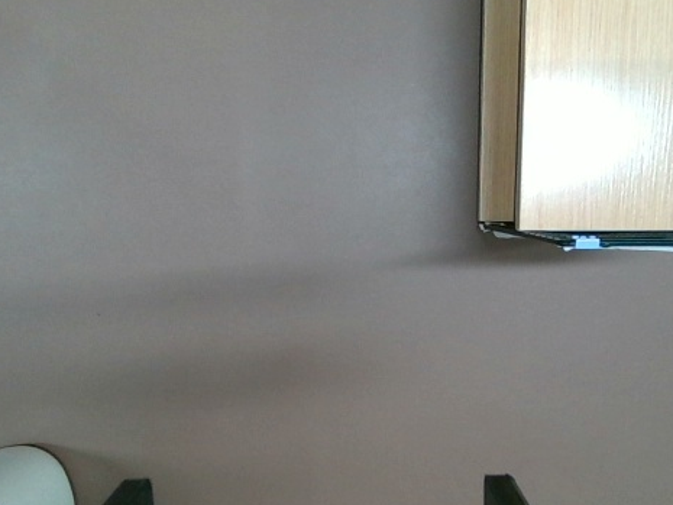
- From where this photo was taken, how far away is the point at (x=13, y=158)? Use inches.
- Its depth is about 24.0 inches.
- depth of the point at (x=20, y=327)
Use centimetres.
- 62.5 centimetres from the camera.
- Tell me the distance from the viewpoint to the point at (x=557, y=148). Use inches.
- It's roughly 17.1 inches from the lens.
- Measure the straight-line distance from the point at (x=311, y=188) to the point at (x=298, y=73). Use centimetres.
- About 12.0 centimetres.
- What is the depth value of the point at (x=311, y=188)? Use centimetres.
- I'd say 60.2 centimetres.
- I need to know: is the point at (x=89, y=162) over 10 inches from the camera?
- Yep
